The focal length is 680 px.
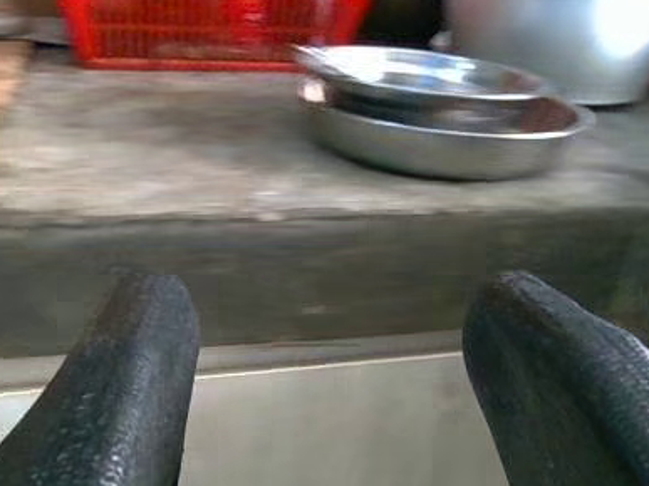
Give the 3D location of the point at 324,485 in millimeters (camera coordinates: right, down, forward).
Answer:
(0, 149, 422)

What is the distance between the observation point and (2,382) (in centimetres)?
32.8

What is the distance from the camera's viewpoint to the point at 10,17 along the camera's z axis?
0.686m

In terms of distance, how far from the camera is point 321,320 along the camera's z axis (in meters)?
0.365

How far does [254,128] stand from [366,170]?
0.104 m

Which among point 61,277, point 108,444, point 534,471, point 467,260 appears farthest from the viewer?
point 467,260

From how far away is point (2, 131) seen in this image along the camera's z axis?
414 mm

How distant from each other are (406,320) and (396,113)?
11.6cm

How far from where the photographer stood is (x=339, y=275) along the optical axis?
0.355m

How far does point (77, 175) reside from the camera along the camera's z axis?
355 millimetres

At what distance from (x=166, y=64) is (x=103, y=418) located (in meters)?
0.603

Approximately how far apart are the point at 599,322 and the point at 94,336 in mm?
58

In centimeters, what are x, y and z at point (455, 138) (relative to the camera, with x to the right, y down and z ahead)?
(7.0, -5.6, 37.2)

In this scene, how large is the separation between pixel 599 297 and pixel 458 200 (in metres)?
0.111

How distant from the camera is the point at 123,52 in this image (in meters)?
0.609

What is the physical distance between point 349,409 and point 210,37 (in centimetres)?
38.3

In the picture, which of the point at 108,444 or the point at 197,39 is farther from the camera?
the point at 197,39

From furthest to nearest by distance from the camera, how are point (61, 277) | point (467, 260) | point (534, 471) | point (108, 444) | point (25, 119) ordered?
point (25, 119) → point (467, 260) → point (61, 277) → point (534, 471) → point (108, 444)

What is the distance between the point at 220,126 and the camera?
1.531 ft

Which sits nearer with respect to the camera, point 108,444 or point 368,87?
point 108,444

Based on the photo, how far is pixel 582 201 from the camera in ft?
1.268

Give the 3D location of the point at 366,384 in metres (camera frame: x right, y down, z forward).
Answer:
(0.023, 0.081, 0.393)

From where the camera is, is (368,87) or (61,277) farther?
(368,87)
